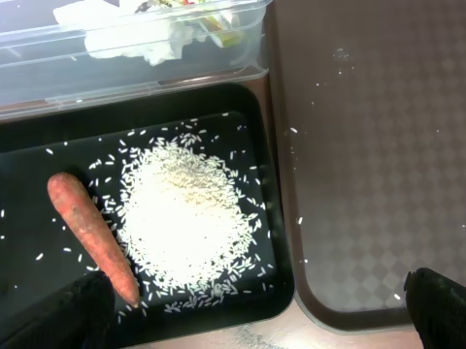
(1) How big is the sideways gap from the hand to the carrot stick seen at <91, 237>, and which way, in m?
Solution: Estimate: 0.132 m to the left.
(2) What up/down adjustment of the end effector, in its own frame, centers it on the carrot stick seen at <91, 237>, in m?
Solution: It's 0.083 m down.
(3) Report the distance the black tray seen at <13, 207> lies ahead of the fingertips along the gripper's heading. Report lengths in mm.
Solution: Approx. 164 mm.
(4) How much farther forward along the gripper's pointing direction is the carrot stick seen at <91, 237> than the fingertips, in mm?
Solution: I'd say 132 mm.
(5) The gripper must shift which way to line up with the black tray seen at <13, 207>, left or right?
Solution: Left, as far as I can tell.
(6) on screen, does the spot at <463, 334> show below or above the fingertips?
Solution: In the image, the spot at <463, 334> is below the fingertips.
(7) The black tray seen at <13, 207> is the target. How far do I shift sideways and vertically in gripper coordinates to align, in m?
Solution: Go 0.216 m to the left and 0.075 m down.
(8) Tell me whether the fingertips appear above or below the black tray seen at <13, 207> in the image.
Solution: In the image, the fingertips are below the black tray seen at <13, 207>.
